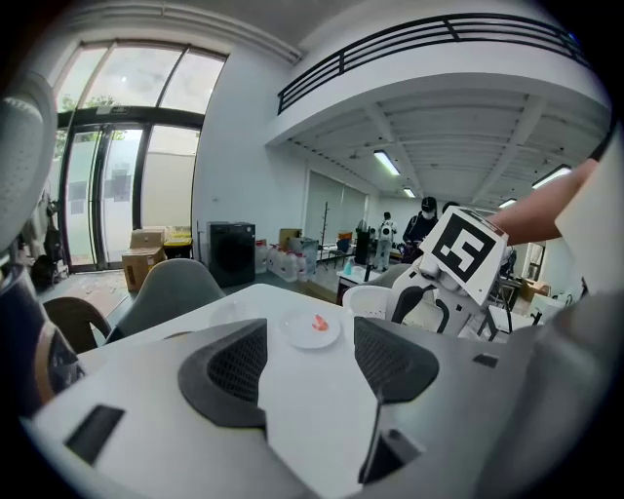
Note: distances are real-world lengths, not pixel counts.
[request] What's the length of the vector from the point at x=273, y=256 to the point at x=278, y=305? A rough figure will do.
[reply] 246 cm.
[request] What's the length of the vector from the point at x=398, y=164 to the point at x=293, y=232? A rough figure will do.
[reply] 331 cm.
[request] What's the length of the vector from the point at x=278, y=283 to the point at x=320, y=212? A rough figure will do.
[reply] 266 cm.
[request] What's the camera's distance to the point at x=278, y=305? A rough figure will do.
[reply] 49 cm.
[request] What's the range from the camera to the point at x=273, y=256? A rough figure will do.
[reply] 286 cm.
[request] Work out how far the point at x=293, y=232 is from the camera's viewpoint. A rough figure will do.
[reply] 383 cm.
